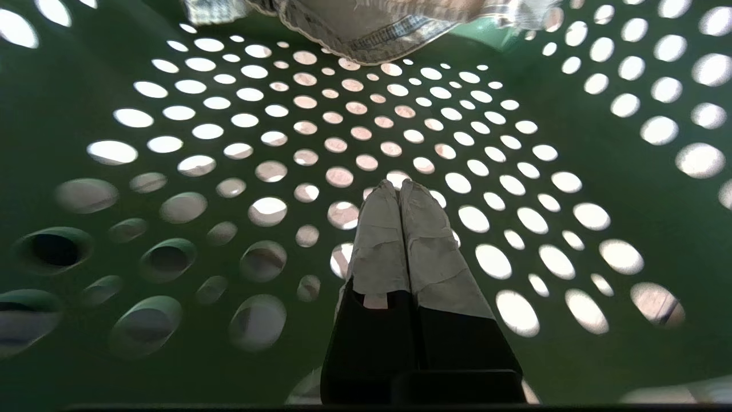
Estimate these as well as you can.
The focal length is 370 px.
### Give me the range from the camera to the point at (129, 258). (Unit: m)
Looks like 0.14 m.

